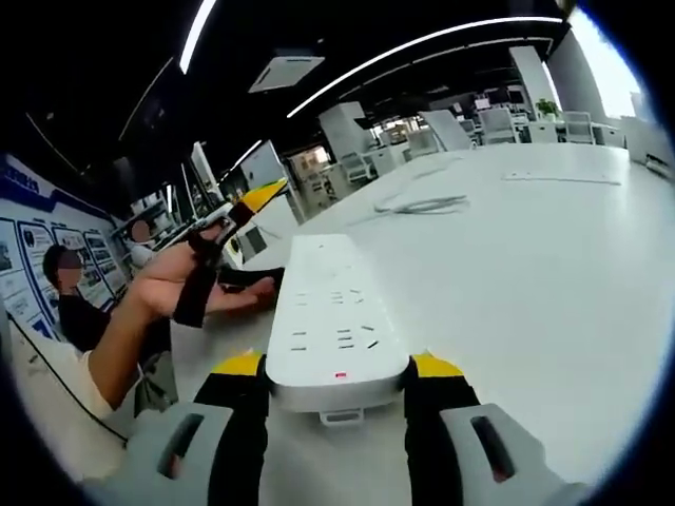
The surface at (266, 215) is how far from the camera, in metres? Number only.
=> 1.915
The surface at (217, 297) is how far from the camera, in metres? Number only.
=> 0.222
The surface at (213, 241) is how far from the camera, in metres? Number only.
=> 0.202
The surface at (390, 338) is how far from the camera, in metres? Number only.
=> 0.106
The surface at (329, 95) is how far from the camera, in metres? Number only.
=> 4.712
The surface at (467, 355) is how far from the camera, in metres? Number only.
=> 0.110
